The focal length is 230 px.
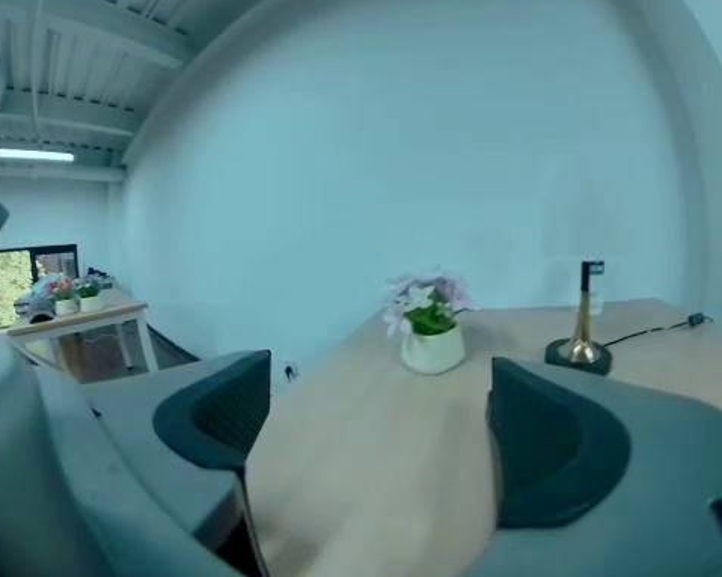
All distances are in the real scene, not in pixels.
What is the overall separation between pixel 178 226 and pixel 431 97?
1791 millimetres

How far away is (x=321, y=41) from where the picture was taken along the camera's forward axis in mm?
689

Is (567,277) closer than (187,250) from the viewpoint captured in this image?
Yes

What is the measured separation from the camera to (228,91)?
3.152 ft

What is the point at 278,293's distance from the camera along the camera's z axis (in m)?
1.054

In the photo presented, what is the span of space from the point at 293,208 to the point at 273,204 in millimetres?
119

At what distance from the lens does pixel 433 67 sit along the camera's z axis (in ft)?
1.814

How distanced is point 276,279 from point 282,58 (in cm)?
112.9

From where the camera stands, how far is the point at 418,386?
388 millimetres

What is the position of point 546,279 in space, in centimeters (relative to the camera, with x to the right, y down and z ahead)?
(57.6, -0.9, 58.2)

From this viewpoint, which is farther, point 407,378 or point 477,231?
point 477,231

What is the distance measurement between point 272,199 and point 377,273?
596mm

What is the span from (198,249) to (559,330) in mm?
1792

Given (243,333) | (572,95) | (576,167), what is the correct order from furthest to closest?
(243,333), (572,95), (576,167)

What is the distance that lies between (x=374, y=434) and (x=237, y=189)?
1.202 meters

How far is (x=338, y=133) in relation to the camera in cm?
76.6

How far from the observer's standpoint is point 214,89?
1.018 m

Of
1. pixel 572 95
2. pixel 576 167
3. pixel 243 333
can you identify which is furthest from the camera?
pixel 243 333

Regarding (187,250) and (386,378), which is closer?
(386,378)

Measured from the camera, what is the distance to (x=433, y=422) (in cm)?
29.9

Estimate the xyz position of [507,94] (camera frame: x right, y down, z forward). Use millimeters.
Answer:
(469, -620, 480)

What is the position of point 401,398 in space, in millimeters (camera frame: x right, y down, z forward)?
(64, 184, 365)

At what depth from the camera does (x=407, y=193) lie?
716 millimetres
